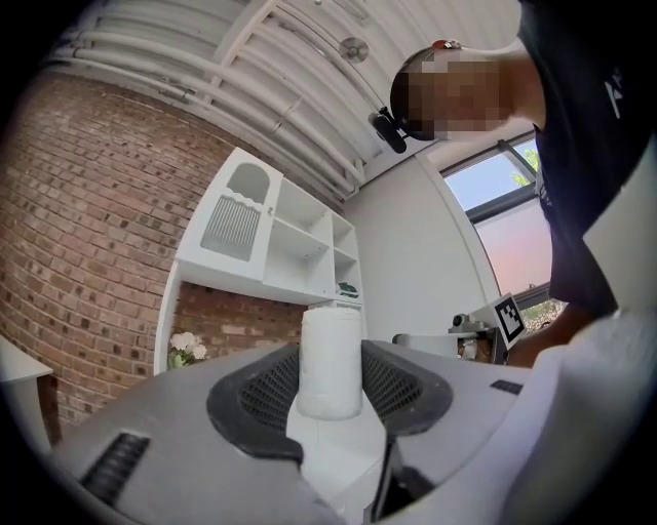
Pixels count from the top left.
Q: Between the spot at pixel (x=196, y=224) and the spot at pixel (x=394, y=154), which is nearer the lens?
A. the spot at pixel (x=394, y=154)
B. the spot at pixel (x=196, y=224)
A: B. the spot at pixel (x=196, y=224)
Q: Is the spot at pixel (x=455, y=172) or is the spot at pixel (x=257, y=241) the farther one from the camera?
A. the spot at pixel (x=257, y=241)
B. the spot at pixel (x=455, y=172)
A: B. the spot at pixel (x=455, y=172)
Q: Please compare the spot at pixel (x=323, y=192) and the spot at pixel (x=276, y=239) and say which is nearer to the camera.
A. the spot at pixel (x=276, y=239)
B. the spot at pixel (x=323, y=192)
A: A. the spot at pixel (x=276, y=239)
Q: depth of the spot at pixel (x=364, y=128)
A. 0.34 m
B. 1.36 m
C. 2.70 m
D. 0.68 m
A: B. 1.36 m
